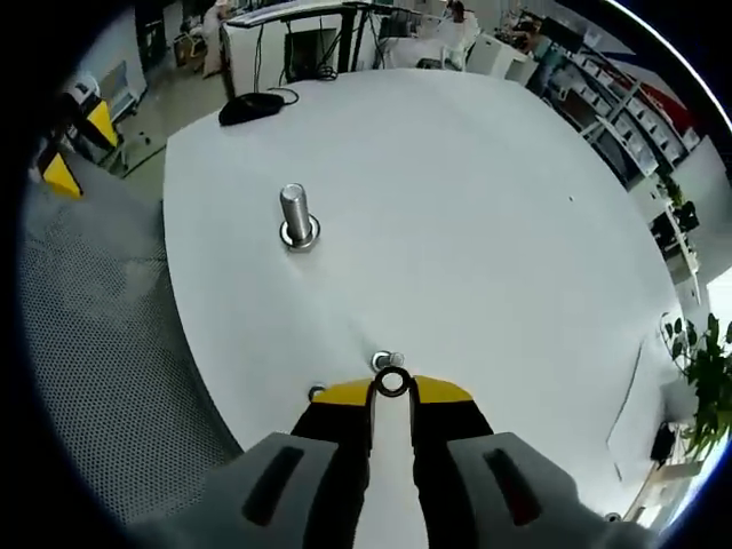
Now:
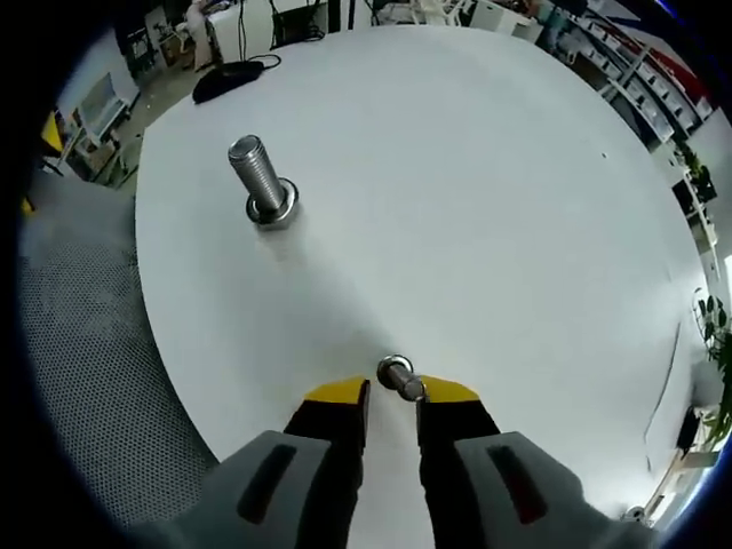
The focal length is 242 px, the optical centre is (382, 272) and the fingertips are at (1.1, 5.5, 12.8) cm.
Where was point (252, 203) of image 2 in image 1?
[283, 228]
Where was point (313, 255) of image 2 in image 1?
[328, 275]
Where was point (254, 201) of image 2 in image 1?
[285, 228]
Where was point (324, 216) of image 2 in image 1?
[338, 242]
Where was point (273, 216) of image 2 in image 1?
[300, 243]
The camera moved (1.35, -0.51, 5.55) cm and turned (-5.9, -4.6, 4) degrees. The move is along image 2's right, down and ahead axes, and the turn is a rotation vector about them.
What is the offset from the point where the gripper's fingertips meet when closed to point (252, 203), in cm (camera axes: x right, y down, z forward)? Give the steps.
In image 1: (283, 228)
Lens distortion: too large to triangulate
Depth by eye ≈ 13.7 cm
Right of the camera ≈ -8.5 cm
Down from the camera ≈ -4.6 cm
From the fingertips = (right, down, depth) - fingertips = (-8.5, -4.6, 13.7) - (1.1, 5.5, 12.8) = (-9.6, -10.1, 0.9) cm
Between the fingers? no
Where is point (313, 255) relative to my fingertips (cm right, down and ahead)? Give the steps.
In image 1: (328, 275)
Lens distortion: small
Corrected for the turn = (328, 275) rotated by (5.9, 4.6, -4) degrees = (347, 253)
Parallax in x = 347 - 313 = 34 px
Pixels from centre = 347 - 382 = -35 px
Depth = (focal length × move right - pixels from centre × move ahead) / parallax = (242 × 1.35 - (-35) × 5.55) / 34 = (326.7 - (-194.25)) / 34 = 520.95 / 34 = 15.3 cm
Right of the camera = (x - centre x) × depth / focal length = (313 - 382) × 15.3 / 242 = -4.4 cm
Down from the camera = (y - centre y) × depth / focal length = (255 - 272) × 15.3 / 242 = -1.1 cm
From the fingertips = (right, down, depth) - fingertips = (-4.4, -1.1, 15.3) - (1.1, 5.5, 12.8) = (-5.5, -6.6, 2.5) cm
Between the fingers? no
